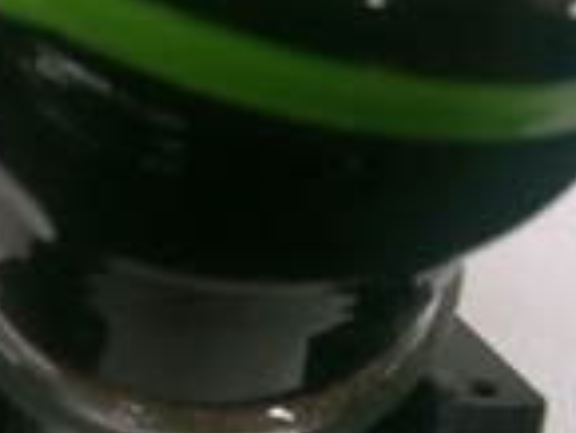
A straight line from the surface at 558,224 to the surface at 490,395 would be 0.09 metres long.
The surface at 558,224 has a depth from the camera of 0.17 metres.
Looking through the camera, the surface at 407,423 is about 0.08 metres away.
The distance from the camera to the surface at 498,299 is 0.16 metres.
The surface at 331,431 sits 0.07 metres from the camera.
The z-distance from the camera to the surface at 490,395 is 0.08 metres.
The vector from the surface at 498,299 to the surface at 423,431 has a length of 0.08 metres.
The estimated depth of the surface at 423,431 from the camera is 0.08 metres.
